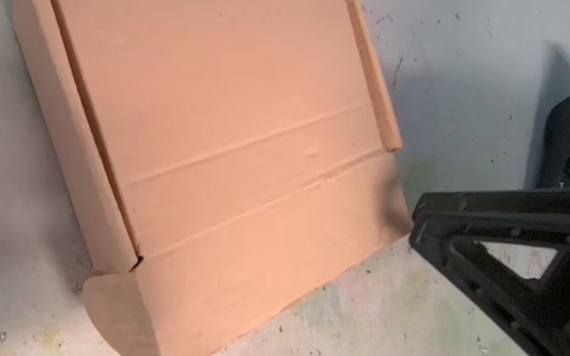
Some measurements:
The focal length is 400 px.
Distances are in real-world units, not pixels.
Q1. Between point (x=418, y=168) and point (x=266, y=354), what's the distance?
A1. The 3D distance between point (x=418, y=168) and point (x=266, y=354) comes to 17 centimetres.

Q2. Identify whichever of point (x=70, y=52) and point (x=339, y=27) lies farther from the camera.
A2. For point (x=70, y=52) versus point (x=339, y=27), the deeper object is point (x=339, y=27).

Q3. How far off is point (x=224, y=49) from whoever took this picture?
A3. From the lens, point (x=224, y=49) is about 16 centimetres away.

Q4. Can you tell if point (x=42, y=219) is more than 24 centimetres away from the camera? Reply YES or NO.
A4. NO

